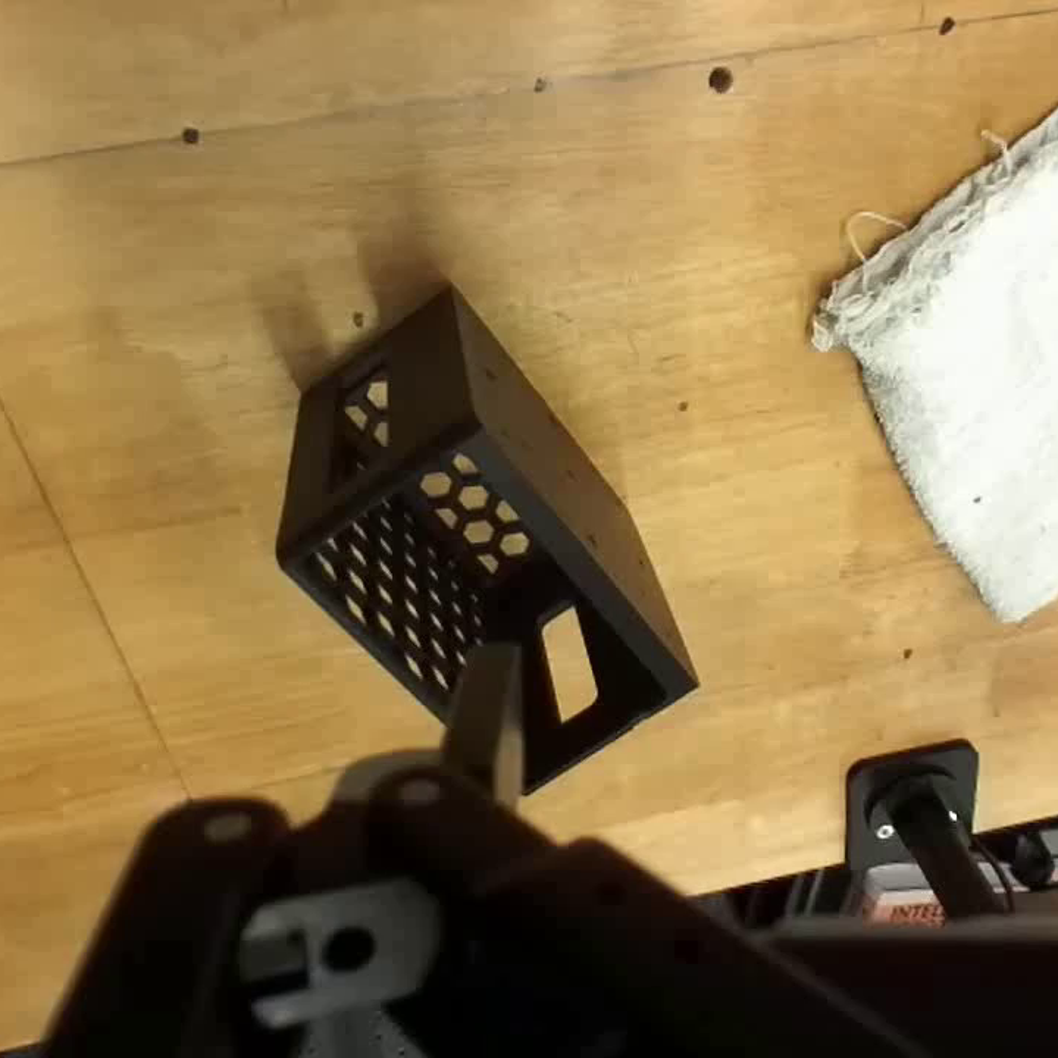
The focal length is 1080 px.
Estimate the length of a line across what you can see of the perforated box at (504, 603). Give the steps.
Real size ≈ 17.9 cm
Endpoints: (328, 374), (611, 741)
Size in the image = √((611 − 328)² + (741 − 374)²) = 463 px
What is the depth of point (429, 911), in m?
0.107
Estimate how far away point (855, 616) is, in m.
0.556
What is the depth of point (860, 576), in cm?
54.3
